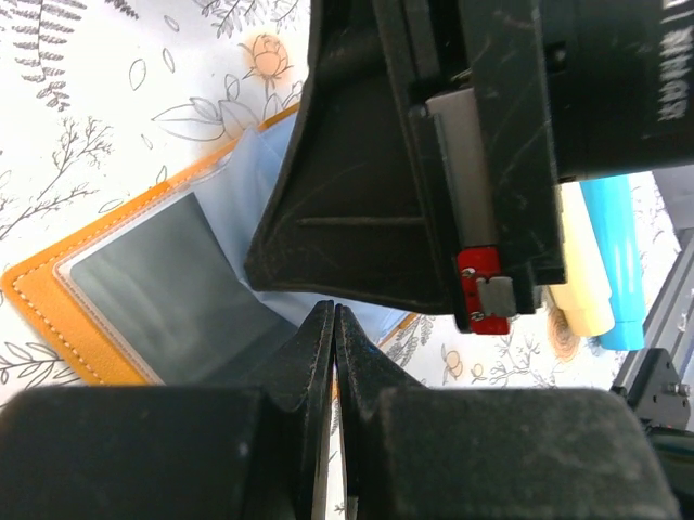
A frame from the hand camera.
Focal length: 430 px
> What's farther from the viewpoint: the surface at column 467, row 22 or the surface at column 254, row 209?
surface at column 254, row 209
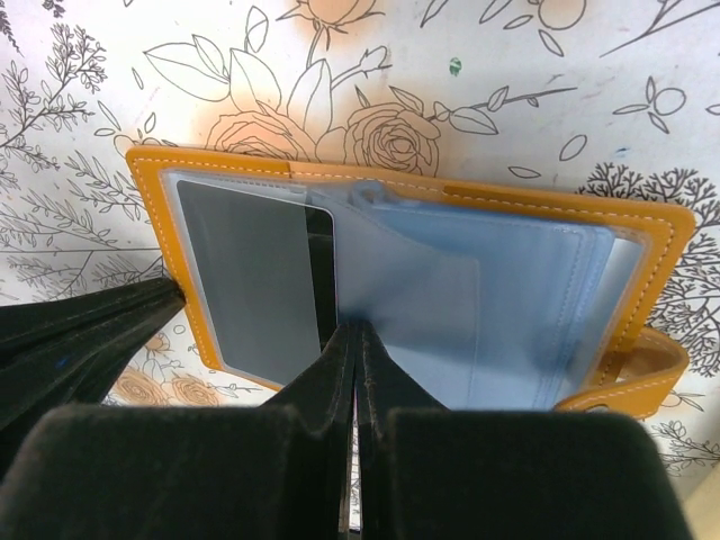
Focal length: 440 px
> What's farther from the viewpoint: the surface at column 82, row 396 or the surface at column 551, row 110?
surface at column 82, row 396
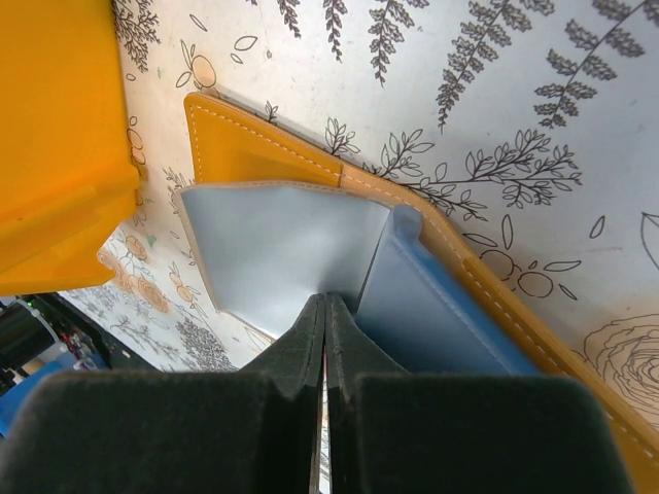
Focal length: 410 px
> What's farther from the viewpoint: the surface at column 240, row 292 or the surface at column 326, row 312?
surface at column 240, row 292
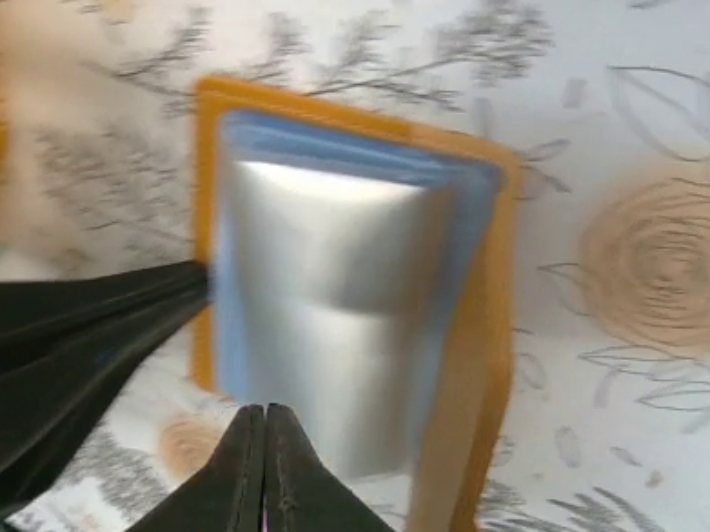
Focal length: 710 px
> What's farther from the viewpoint: the surface at column 565, row 298 or the surface at column 69, row 478?
surface at column 69, row 478
